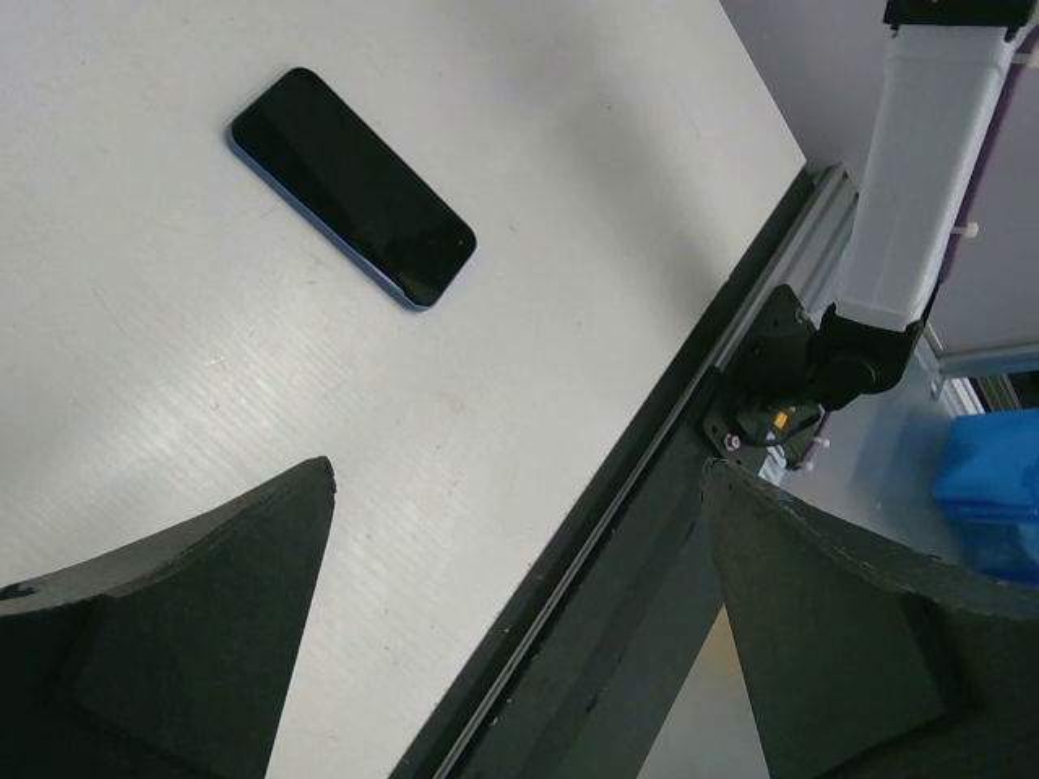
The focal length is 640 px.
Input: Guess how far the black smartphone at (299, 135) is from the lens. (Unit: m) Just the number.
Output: 0.355
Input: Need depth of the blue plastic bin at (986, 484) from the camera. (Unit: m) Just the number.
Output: 0.710
